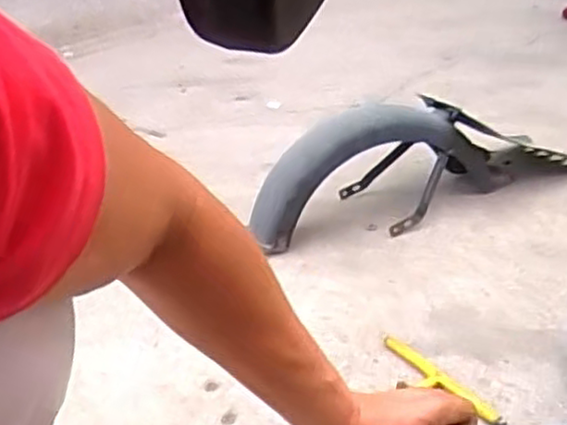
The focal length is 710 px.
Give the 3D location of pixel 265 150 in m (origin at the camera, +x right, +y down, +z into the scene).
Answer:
(-0.043, -0.144, 1.644)

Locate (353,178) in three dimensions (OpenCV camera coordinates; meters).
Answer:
(0.124, -0.059, 1.247)

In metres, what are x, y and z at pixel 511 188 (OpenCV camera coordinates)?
(0.388, -0.042, 1.201)

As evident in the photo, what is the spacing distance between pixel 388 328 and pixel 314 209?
0.391 metres

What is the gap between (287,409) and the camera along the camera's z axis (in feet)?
1.697

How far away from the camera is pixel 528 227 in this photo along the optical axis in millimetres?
1058

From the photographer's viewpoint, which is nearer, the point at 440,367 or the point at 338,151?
the point at 440,367

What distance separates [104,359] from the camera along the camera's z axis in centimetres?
88.6

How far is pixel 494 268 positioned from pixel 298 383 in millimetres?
539

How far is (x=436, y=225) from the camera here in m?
1.112

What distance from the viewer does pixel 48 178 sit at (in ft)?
0.803

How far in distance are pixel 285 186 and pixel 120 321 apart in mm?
321

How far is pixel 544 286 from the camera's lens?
906 mm

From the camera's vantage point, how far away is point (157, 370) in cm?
85.1

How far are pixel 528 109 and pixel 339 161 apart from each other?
747 millimetres

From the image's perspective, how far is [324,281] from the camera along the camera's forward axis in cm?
99.8

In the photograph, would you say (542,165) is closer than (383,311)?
No

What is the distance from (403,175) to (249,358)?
899mm

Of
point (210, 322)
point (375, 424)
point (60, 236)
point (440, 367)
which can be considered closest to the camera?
point (60, 236)

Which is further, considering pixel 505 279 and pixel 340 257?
pixel 340 257

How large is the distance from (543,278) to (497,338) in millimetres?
160

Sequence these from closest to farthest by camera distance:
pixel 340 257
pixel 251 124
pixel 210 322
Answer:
pixel 210 322 < pixel 340 257 < pixel 251 124

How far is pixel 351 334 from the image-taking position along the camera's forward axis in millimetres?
865
